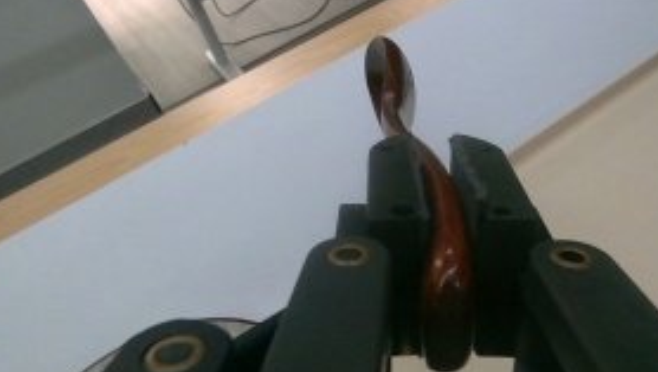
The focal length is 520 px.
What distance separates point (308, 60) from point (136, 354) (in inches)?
20.07

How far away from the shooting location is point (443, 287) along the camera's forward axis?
8.3 cm

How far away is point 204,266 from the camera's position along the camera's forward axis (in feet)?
1.16

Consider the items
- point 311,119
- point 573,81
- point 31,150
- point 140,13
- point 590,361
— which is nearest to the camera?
point 590,361

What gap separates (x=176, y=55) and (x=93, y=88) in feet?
1.77

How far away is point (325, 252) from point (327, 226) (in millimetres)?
269

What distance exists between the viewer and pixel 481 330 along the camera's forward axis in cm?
8.6

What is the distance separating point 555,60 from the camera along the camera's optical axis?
0.40m

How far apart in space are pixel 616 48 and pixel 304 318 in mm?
423

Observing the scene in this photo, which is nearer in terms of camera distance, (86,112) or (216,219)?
(216,219)

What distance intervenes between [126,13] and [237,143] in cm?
253.0

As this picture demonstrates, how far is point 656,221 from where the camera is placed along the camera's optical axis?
10.65 inches

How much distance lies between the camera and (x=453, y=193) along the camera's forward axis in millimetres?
100

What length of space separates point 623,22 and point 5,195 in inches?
70.50

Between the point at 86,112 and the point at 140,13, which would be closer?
the point at 86,112

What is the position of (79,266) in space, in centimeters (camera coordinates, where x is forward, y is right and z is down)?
(39.0, -17.6, 5.7)

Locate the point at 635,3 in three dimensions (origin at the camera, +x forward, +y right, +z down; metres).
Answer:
(0.426, 0.273, -0.163)

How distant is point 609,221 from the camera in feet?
0.92

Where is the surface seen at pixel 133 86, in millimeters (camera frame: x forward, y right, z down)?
(1764, -624, -322)

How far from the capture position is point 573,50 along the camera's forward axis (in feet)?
1.32

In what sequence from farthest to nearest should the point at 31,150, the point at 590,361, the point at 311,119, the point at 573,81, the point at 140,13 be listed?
the point at 140,13
the point at 31,150
the point at 311,119
the point at 573,81
the point at 590,361

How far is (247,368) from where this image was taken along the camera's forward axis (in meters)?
0.07

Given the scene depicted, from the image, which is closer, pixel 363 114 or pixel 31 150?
pixel 363 114
